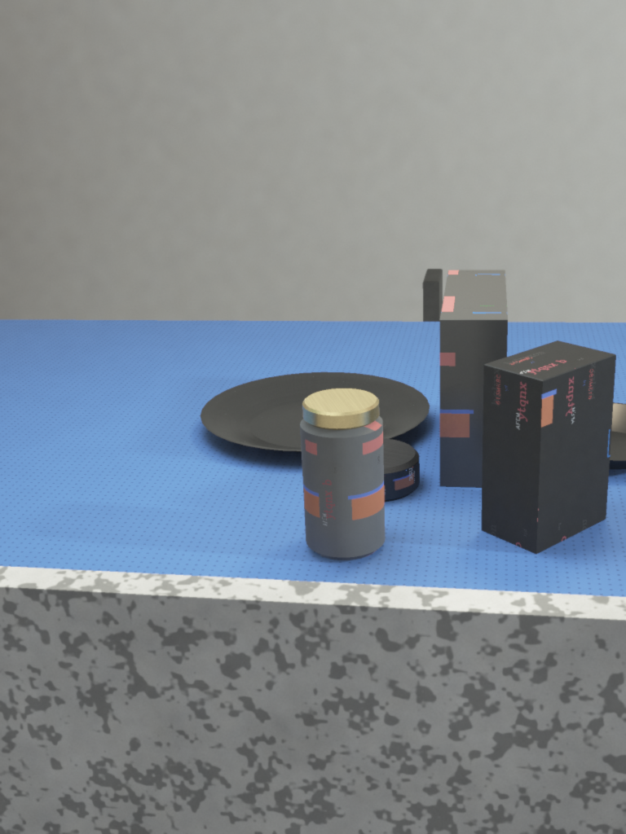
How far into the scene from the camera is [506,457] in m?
0.87

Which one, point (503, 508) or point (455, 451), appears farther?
point (455, 451)

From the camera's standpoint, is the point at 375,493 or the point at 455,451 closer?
the point at 375,493

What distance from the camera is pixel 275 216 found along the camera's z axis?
3750 mm

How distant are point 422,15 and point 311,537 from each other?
2835 mm

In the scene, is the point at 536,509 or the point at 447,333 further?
the point at 447,333

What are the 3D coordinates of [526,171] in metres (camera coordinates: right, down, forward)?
(0.696, -0.799, 3.378)

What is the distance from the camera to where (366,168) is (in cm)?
356.8

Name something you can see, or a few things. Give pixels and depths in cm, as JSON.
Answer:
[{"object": "plate", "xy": [280, 407], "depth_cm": 123.3}]

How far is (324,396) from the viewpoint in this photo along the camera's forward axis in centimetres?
87.1

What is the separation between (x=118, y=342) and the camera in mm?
1541

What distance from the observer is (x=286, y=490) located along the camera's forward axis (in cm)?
101.9

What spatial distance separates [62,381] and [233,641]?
940mm

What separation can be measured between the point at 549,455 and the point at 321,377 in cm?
47.6

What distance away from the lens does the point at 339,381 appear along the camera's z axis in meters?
1.27

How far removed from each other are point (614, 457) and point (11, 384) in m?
0.78

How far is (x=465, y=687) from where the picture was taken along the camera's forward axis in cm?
48.4

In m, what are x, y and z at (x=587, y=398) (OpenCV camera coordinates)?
(0.229, -0.015, 0.866)
